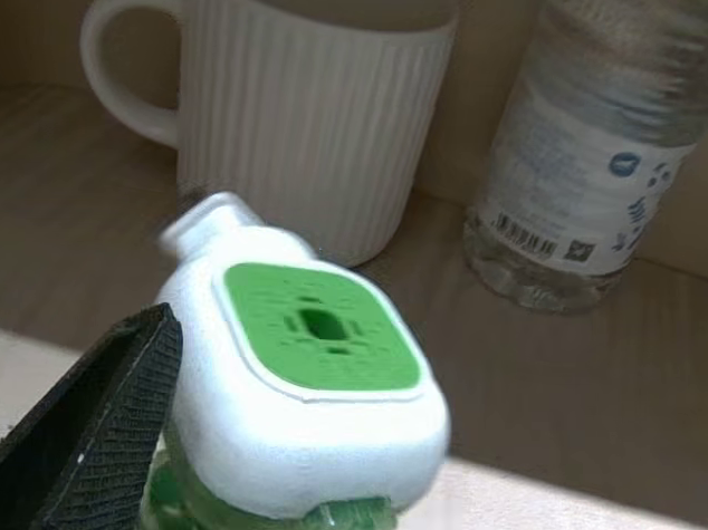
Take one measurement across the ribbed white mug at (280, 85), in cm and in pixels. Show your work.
True span ~ 13.3 cm
Endpoints: (82, 28), (426, 128)
Apparent span = sqrt((426 - 82)**2 + (128 - 28)**2) = 358 px
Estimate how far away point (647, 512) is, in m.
0.23
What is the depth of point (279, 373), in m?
0.12
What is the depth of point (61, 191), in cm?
29.8
